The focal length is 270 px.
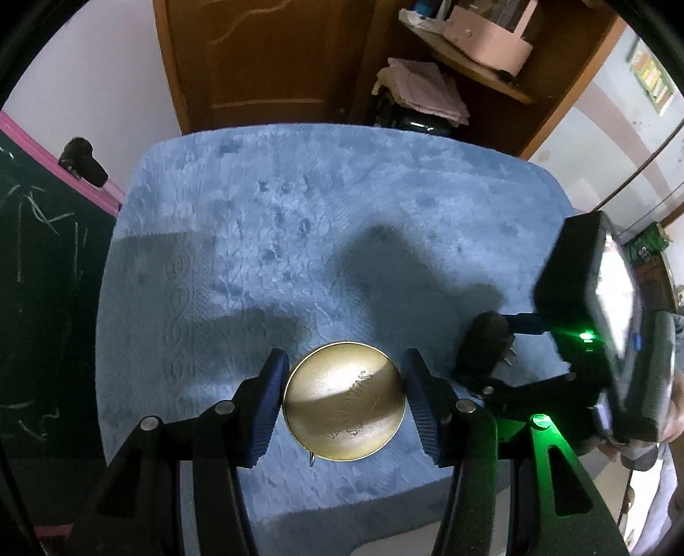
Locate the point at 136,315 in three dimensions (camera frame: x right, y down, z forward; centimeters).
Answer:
(-16.9, 2.9, 17.1)

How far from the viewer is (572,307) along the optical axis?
0.230 ft

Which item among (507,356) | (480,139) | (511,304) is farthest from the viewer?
(480,139)

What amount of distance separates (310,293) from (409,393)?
120 mm

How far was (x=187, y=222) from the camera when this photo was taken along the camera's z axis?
0.685 ft

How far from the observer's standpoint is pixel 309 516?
0.445 ft

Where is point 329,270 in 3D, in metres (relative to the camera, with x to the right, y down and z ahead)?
(-0.010, -0.006, 0.212)

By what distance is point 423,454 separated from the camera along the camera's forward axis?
165 millimetres

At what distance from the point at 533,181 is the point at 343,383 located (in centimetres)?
42.0

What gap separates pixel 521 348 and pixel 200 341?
283 mm

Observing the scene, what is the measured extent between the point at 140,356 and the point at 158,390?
3.1 cm

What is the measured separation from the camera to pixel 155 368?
0.16 meters

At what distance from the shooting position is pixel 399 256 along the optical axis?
0.23m

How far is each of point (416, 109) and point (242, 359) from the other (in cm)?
86.5

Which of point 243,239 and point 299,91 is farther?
point 299,91

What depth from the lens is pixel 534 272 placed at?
0.25m

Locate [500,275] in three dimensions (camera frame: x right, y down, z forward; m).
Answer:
(0.161, -0.004, 0.238)

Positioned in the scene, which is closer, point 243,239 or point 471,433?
point 471,433

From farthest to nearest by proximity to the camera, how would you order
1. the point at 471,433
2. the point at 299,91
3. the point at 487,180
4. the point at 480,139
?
the point at 299,91 → the point at 480,139 → the point at 487,180 → the point at 471,433

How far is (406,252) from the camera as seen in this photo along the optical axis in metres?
0.23

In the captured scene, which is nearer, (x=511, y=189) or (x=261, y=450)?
(x=261, y=450)

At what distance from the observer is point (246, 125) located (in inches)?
42.70

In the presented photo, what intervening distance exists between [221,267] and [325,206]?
10.4 cm
